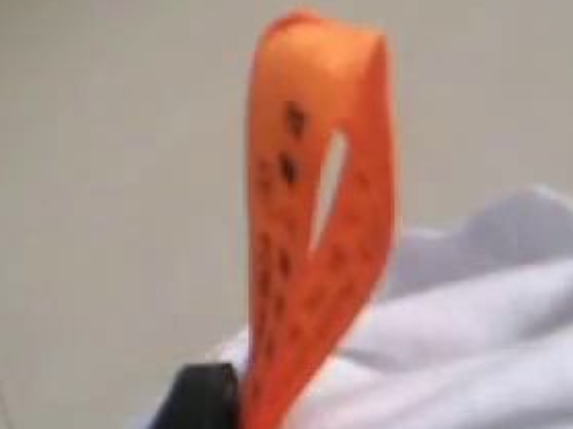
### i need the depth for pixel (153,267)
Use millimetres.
532 millimetres

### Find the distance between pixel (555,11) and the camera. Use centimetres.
42.4 centimetres

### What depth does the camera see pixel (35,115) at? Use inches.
23.7 inches

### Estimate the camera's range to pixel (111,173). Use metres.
0.558 metres

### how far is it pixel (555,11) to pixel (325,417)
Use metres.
0.356 metres

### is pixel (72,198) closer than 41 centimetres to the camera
no

